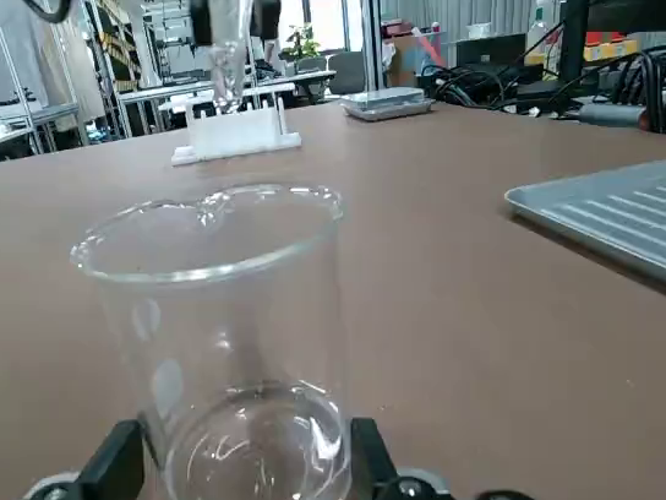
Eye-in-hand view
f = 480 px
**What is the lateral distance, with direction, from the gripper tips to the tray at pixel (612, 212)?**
Relative to the jaws, the side-to-side position of the tray at pixel (612, 212) is 25.0 centimetres to the right.

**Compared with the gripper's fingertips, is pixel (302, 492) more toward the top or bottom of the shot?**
Pixel (302, 492) is nearer the bottom of the shot than the gripper's fingertips.

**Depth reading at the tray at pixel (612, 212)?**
In this image, the depth of the tray at pixel (612, 212) is roughly 33.8 centimetres.

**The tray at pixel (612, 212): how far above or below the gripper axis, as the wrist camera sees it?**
In the gripper's frame, the tray at pixel (612, 212)'s up/down displacement from the approach line is 7.0 centimetres up.

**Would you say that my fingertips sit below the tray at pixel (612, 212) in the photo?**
Yes.

